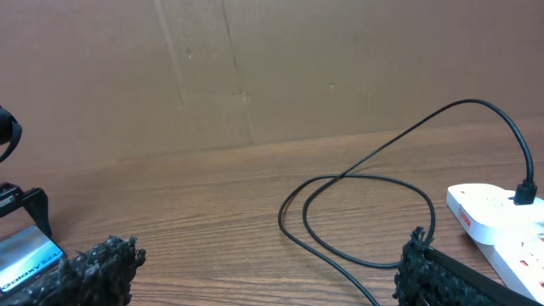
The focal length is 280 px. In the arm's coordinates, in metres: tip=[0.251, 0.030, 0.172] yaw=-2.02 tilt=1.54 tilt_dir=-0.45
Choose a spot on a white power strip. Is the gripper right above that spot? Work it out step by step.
White power strip: pixel (503, 224)
Going straight down, the gripper lands: below the picture
Gap right in the picture ≈ 0.195 m
Gap up in the picture ≈ 0.127 m
Picture right, in the arm's axes = (cos(yaw), sin(yaw)) = (cos(-2.02), sin(-2.02)) = (-0.434, -0.901)
Picture up, in the arm's axes = (-sin(yaw), cos(yaw)) = (0.901, -0.434)
Move = gap right × picture right + gap up × picture up = 0.195 × (-0.434, -0.901) + 0.127 × (0.901, -0.434) = (0.030, -0.231) m
Target = tip + move = (0.251, 0.030) + (0.030, -0.231) = (0.281, -0.201) m
Distance to move = √(0.030² + (-0.231)²) = 0.233 m
Lined up (within 0.02 m)? 0.233 ≥ 0.02, so no
